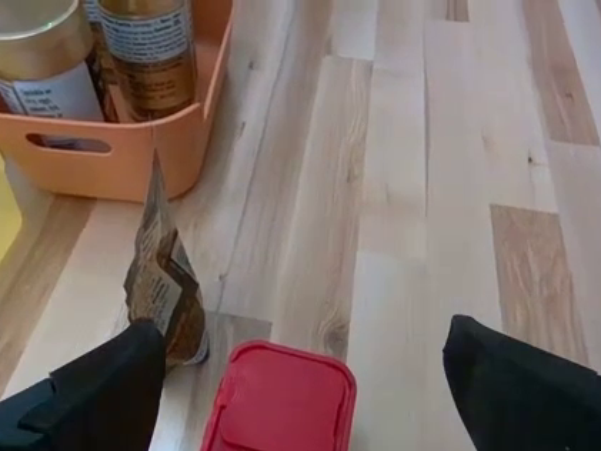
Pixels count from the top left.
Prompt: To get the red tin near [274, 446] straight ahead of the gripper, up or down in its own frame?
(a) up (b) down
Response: b

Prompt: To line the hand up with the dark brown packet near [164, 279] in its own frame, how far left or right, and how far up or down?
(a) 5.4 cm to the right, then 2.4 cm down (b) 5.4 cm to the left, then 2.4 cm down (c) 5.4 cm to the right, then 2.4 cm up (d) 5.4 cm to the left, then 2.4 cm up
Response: b

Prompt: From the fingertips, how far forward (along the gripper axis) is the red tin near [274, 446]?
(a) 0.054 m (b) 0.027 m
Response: b

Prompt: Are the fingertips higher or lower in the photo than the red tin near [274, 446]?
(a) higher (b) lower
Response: a

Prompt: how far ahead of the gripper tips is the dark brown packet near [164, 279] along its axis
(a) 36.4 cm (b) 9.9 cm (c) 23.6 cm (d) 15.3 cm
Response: b

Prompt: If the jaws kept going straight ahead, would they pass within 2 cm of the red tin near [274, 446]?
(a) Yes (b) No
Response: b

